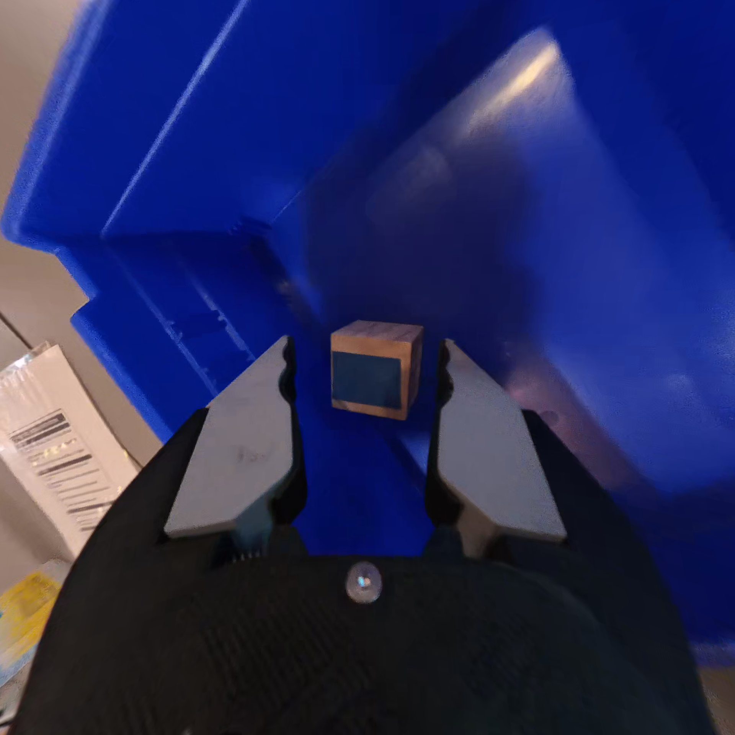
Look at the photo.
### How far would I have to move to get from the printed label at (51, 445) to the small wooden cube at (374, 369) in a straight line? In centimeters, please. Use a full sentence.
The printed label at (51, 445) and the small wooden cube at (374, 369) sit about 39.1 cm from each other.

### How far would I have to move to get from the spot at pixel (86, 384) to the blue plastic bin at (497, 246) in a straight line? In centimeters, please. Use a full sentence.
The spot at pixel (86, 384) and the blue plastic bin at (497, 246) sit about 35.2 cm from each other.

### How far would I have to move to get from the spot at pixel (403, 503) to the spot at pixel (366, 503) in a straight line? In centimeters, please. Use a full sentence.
The spot at pixel (403, 503) and the spot at pixel (366, 503) sit about 3.1 cm from each other.

